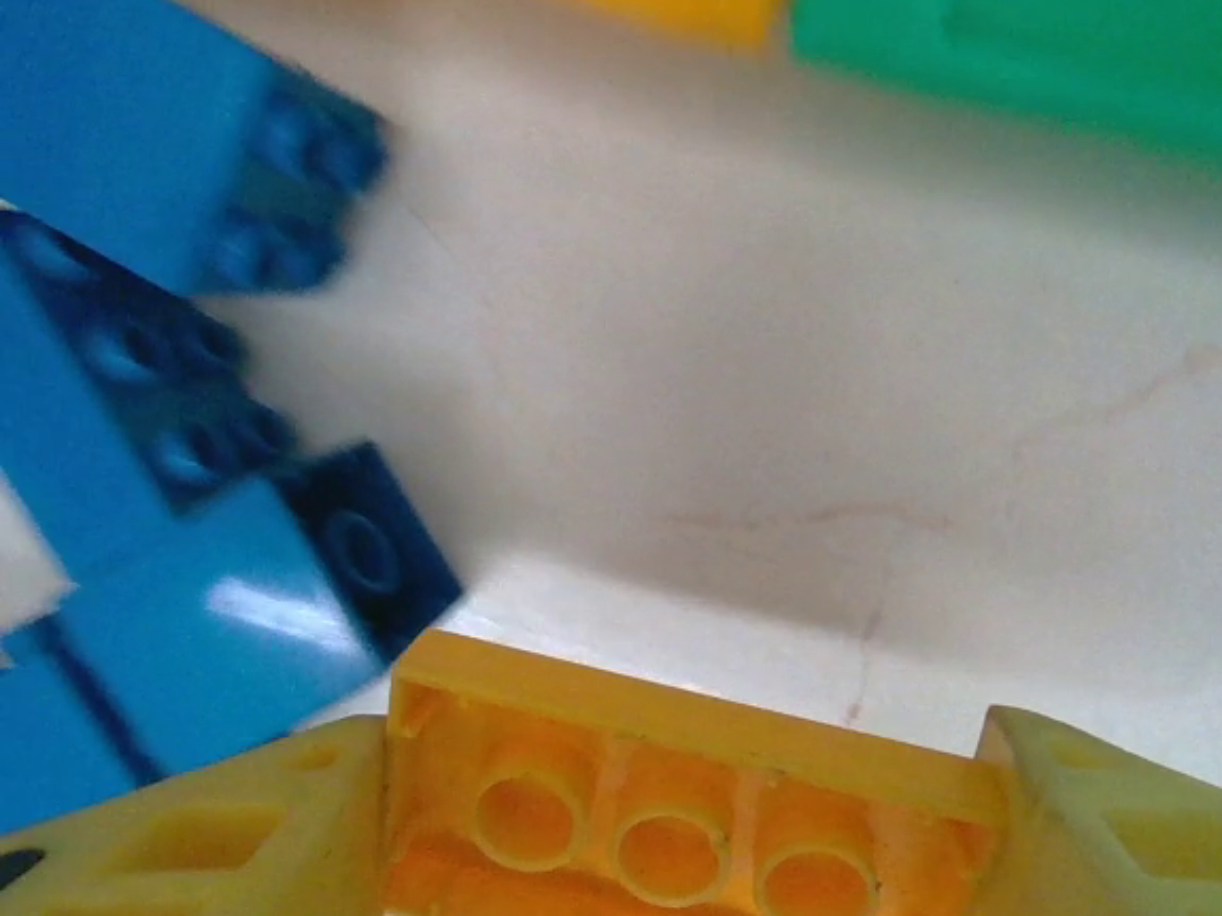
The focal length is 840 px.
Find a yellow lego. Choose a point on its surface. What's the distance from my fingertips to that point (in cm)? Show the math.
Where the fingertips would meet: at (688, 764), depth ≈ 9.4 cm
Yellow lego: at (583, 815), depth ≈ 8.7 cm
Forward = object depth - fingertip depth = 8.7 - 9.4 = -0.7 cm
Right of the fingertips ≈ -1.1 cm
Down from the fingertips ≈ 0.3 cm
Distance = sqrt(forward^2 + right^2 + down^2) = sqrt((-0.7)^2 + (-1.1)^2 + 0.3^2) = 1.3 cm
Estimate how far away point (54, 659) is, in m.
0.115
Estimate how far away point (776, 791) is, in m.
0.087
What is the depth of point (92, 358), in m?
0.108
